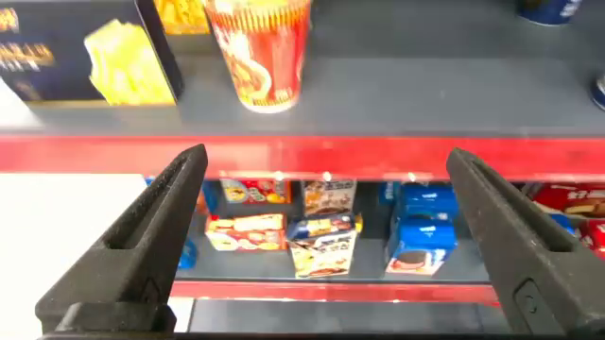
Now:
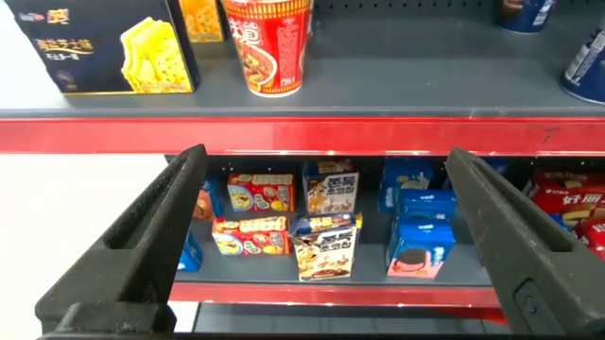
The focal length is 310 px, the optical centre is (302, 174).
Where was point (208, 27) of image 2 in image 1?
[191, 18]
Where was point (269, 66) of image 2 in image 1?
[262, 79]
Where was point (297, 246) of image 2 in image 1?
[293, 249]
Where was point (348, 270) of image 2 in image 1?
[346, 268]
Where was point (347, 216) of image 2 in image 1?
[346, 218]
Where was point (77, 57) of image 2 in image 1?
[37, 65]
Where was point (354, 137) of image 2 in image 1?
[359, 159]
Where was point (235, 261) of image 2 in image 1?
[231, 256]
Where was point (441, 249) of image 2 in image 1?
[442, 251]
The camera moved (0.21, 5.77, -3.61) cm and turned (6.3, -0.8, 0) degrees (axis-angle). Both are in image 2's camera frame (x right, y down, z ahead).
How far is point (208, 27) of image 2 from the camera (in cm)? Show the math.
Same point in image 1: (191, 18)
Lens distortion: small
Corrected for the turn = (191, 18) rotated by (-6.3, 0.8, 0) degrees = (201, 59)
Disparity in y = 59 - 27 = 32 px
Pixels from centre = 59 - 174 = -115 px
Depth = (focal length × move down - pixels from centre × move ahead) / disparity = (310 × 5.77 - (-115) × (-3.61)) / 32 = (1788.7 - 415.15) / 32 = 1373.55 / 32 = 42.9 cm
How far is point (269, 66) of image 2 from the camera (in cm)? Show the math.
Same point in image 1: (262, 79)
Lens distortion: small
Corrected for the turn = (262, 79) rotated by (-6.3, 0.8, 0) degrees = (267, 115)
Disparity in y = 115 - 66 = 49 px
Pixels from centre = 115 - 174 = -59 px
Depth = (focal length × move down - pixels from centre × move ahead) / disparity = (310 × 5.77 - (-59) × (-3.61)) / 49 = (1788.7 - 212.99) / 49 = 1575.71 / 49 = 32.2 cm
